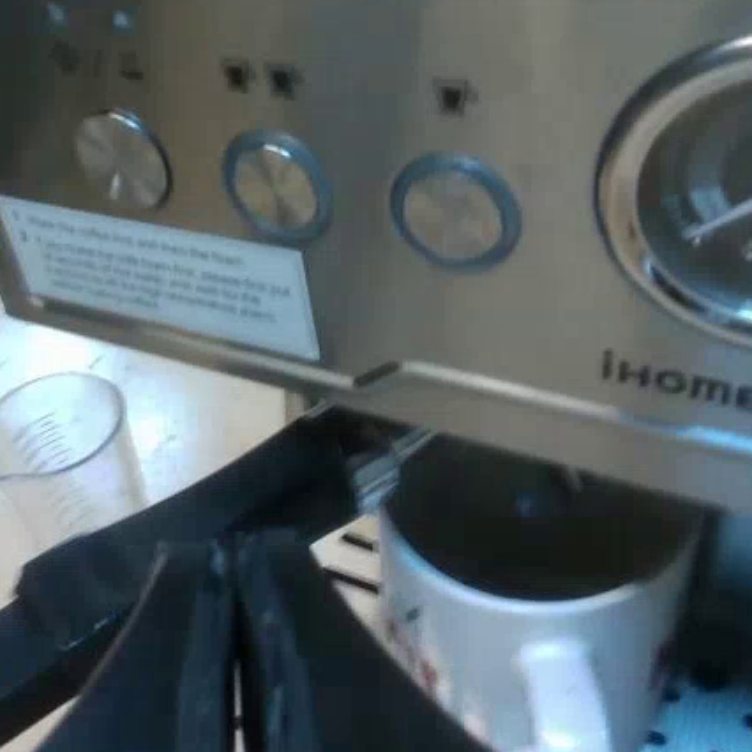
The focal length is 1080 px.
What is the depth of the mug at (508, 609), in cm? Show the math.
Physical span ~ 7.3 cm
Endpoints: (384, 575), (666, 653)
Span in the image = sqrt((666 - 384)**2 + (653 - 575)**2) = 293 px
Depth = focal length * physical span / span in the image = 1080 * 7.3 / 293 = 26.9 cm
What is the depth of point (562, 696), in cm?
24.6
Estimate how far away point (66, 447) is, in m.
0.409
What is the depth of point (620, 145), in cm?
14.2
